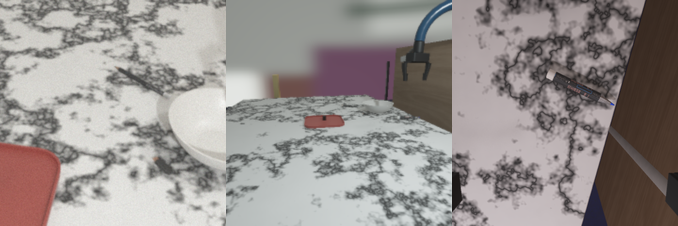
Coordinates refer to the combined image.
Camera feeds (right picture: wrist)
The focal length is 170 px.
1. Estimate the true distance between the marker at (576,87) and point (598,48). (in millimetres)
About 69 mm.
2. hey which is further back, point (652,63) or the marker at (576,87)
Point (652,63) lies farther out.
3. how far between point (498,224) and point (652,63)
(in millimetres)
Close to 793 mm.
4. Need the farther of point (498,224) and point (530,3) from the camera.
It would be point (498,224).
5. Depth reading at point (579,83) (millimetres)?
The depth is 265 mm.
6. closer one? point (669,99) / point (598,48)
Looks like point (598,48).
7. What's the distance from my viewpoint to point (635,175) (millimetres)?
It's roughly 690 mm from the lens.
